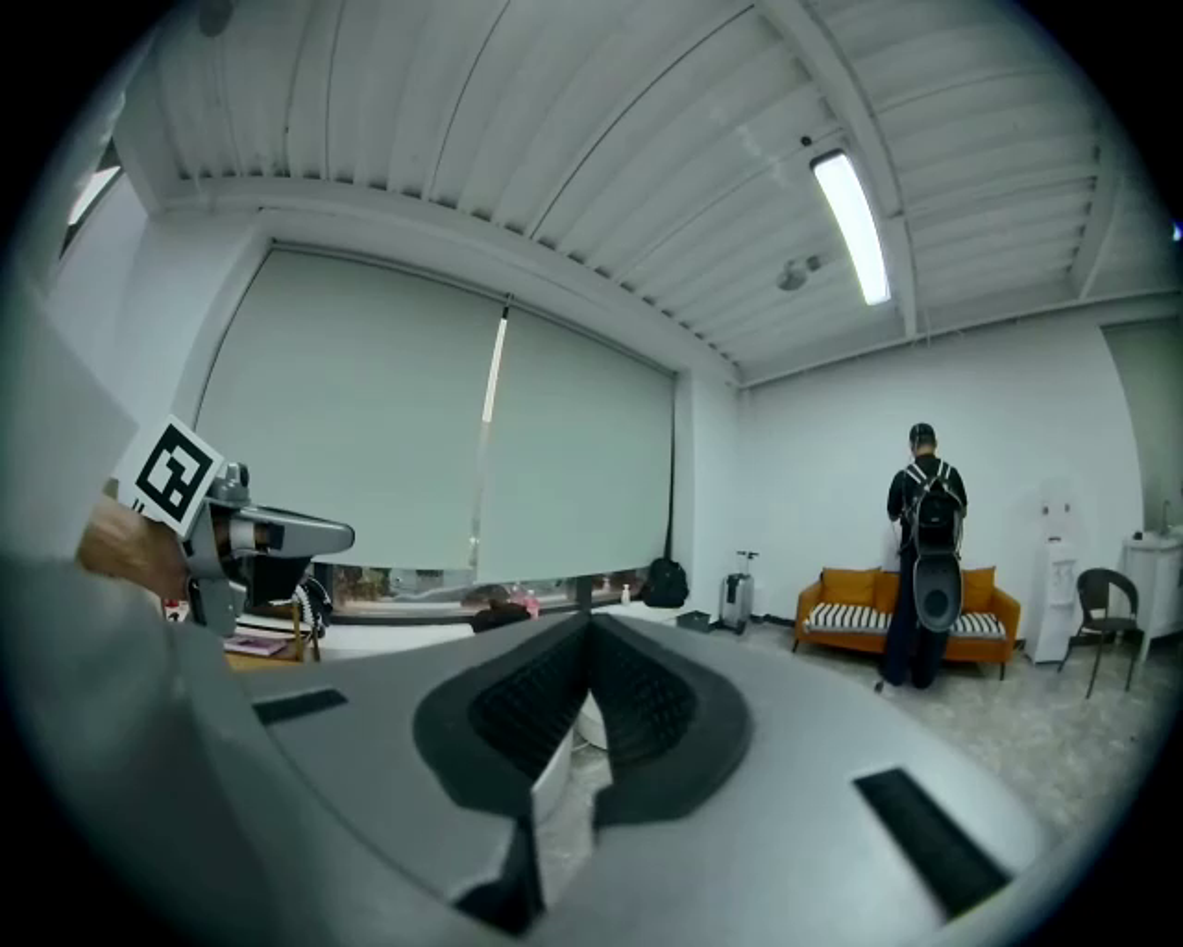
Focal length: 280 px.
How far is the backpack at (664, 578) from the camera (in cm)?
234.1
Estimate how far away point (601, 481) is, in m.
2.084
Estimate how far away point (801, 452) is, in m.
2.523
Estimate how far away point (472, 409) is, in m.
1.570
